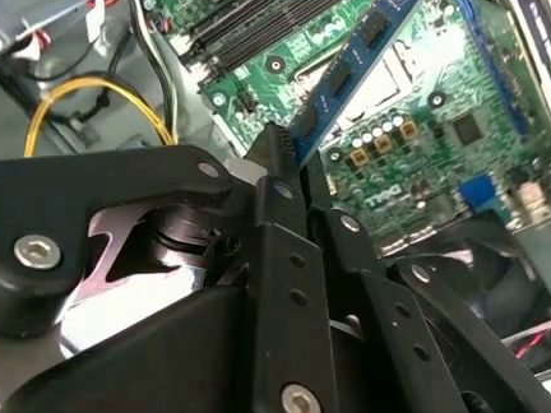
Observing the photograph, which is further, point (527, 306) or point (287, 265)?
point (527, 306)

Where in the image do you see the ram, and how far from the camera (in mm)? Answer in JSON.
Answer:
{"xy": [383, 12], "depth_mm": 146}

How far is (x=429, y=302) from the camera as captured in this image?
115 millimetres

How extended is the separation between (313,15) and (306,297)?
24.6 cm

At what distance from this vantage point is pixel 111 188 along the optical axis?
0.093 metres

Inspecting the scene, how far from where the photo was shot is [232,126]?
1.107ft

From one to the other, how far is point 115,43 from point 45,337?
0.929 feet

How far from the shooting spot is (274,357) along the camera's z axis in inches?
2.82

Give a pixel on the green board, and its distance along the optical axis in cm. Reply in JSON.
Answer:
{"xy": [440, 107], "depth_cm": 33.0}

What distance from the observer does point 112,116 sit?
34.4 centimetres

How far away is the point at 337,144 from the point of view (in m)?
0.343

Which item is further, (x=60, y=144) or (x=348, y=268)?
(x=60, y=144)

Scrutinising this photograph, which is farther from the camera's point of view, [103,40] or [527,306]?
[103,40]

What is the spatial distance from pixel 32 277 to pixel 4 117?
11.87 inches

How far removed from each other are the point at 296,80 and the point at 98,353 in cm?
27.2

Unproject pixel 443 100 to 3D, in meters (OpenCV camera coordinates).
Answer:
(0.107, -0.068, 0.327)

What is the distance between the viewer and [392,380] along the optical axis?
82 mm

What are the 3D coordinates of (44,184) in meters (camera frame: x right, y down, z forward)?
(-0.040, -0.004, 0.085)

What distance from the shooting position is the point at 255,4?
28.9 cm
